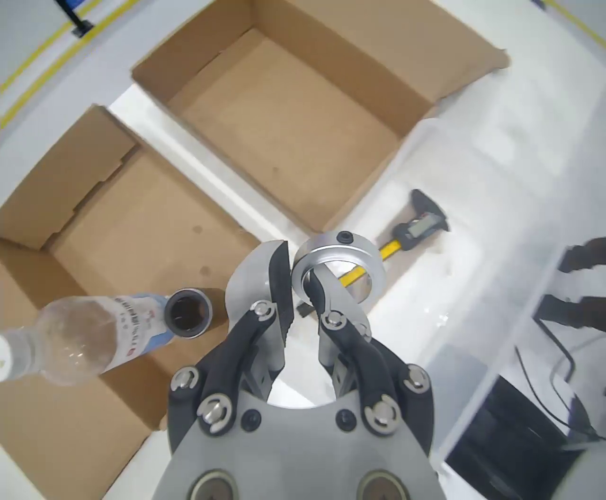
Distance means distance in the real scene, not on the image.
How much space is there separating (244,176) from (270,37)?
24.6cm

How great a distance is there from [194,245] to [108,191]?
0.493 ft

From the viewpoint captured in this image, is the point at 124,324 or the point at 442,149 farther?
the point at 442,149

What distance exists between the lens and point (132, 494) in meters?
0.27

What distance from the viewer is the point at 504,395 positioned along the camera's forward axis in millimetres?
652

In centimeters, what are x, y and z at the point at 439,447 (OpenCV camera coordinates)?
(13.0, 17.2, 19.5)

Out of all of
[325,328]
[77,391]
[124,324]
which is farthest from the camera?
[77,391]

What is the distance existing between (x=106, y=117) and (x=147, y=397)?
1.104 ft

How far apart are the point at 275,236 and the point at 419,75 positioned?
270 mm

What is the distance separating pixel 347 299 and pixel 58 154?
1.218 feet

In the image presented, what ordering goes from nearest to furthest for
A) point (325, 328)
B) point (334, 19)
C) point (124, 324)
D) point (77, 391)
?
point (325, 328) → point (124, 324) → point (77, 391) → point (334, 19)

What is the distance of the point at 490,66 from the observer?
0.27m

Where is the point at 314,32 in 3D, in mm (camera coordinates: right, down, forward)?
(20, -305, 286)

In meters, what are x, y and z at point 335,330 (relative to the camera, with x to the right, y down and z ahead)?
(0.014, 0.027, 0.087)

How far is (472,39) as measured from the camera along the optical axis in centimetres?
29.9

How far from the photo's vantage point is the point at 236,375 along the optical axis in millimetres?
73

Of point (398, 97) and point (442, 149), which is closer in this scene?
point (398, 97)

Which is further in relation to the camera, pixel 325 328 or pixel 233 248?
pixel 233 248

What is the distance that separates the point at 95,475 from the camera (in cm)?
23.2

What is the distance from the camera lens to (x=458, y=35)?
29.9 centimetres

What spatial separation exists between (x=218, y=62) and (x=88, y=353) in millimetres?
413

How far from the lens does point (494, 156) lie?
1.054 feet

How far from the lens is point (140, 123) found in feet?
1.05
